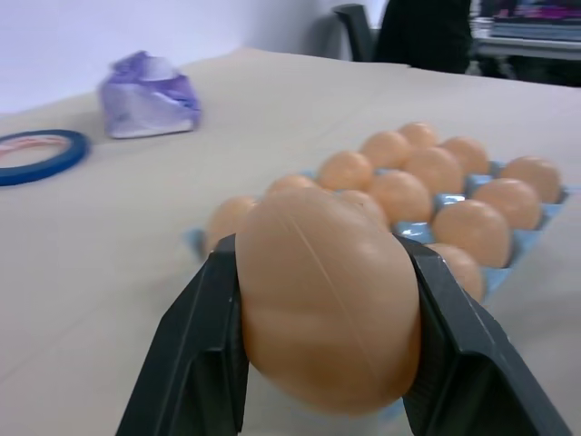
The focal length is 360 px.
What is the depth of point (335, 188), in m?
0.221
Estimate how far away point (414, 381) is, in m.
0.068
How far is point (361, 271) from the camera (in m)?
0.063
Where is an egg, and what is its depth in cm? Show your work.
Location: (331, 331)
Edges: (241, 310), (418, 294)
Size in the image = sqrt((418 - 241)^2 + (310 - 294)^2) = 178 px
Real size ≈ 3.3 cm
Distance = focal length * real size / size in the image = 360 * 3.3 / 178 = 6.7 cm
